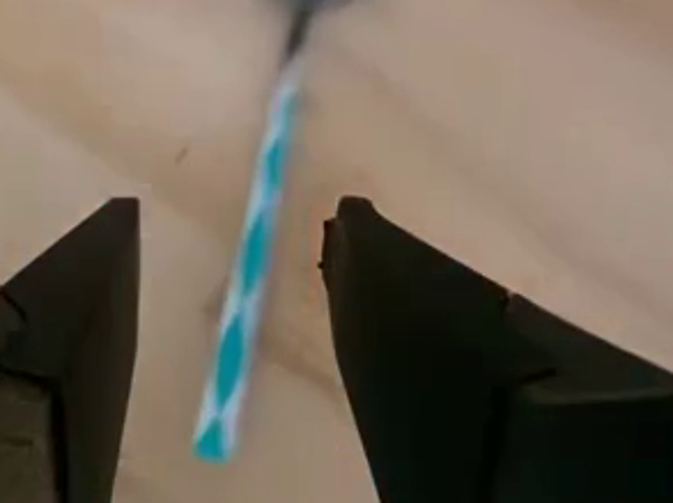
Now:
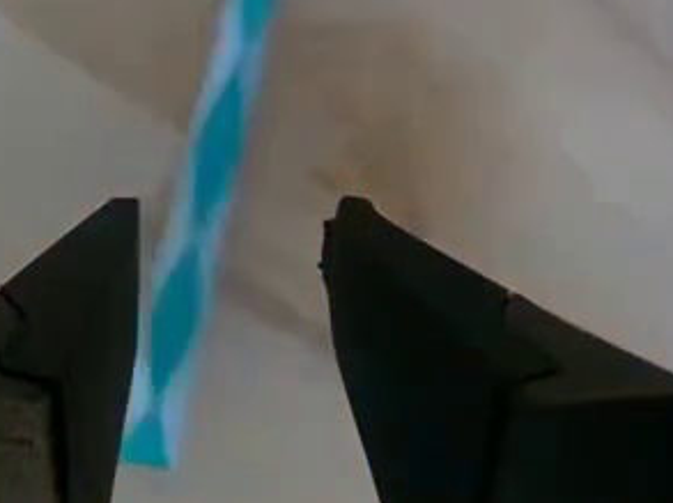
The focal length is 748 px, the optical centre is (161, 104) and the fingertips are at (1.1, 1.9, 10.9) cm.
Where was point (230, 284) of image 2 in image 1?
[265, 341]
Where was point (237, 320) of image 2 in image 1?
[271, 367]
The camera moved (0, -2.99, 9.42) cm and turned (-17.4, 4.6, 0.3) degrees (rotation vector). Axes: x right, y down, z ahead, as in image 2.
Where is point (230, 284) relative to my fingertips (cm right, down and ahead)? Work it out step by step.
In image 1: (265, 341)
Lens distortion: small
Without the rotation = (265, 341) rotated by (17.4, -4.6, -0.3) degrees = (201, 105)
Shift in y = 105 - 284 = -179 px
Pixels from centre = 105 - 104 = 1 px
Depth = (focal length * move down - pixels from centre * move ahead) / shift = (748 * (-2.99) - 1 * 9.42) / (-179) = (-2236.52 - 9.42) / (-179) = -2245.94 / (-179) = 12.5 cm
Right of the camera = (x - centre x) * depth / focal length = (230 - 161) * 12.5 / 748 = 1.2 cm
Down from the camera = (y - centre y) * depth / focal length = (284 - 104) * 12.5 / 748 = 3.0 cm
Offset = (right, down, depth) - fingertips = (1.2, 3.0, 12.5) - (1.1, 1.9, 10.9) = (0.1, 1.1, 1.6) cm
If I closed now, would that point be between the fingertips? maybe
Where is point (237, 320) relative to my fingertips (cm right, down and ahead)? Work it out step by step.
In image 1: (271, 367)
Lens distortion: small
Without the rotation = (271, 367) rotated by (17.4, -4.6, -0.3) degrees = (206, 128)
Shift in y = 128 - 320 = -192 px
Pixels from centre = 128 - 104 = 24 px
Depth = (focal length * move down - pixels from centre * move ahead) / shift = (748 * (-2.99) - 24 * 9.42) / (-192) = (-2236.52 - 226.08) / (-192) = -2462.6 / (-192) = 12.8 cm
Right of the camera = (x - centre x) * depth / focal length = (237 - 161) * 12.8 / 748 = 1.3 cm
Down from the camera = (y - centre y) * depth / focal length = (320 - 104) * 12.8 / 748 = 3.7 cm
Offset = (right, down, depth) - fingertips = (1.3, 3.7, 12.8) - (1.1, 1.9, 10.9) = (0.2, 1.8, 1.9) cm
If I closed now, would that point be between the fingertips? no
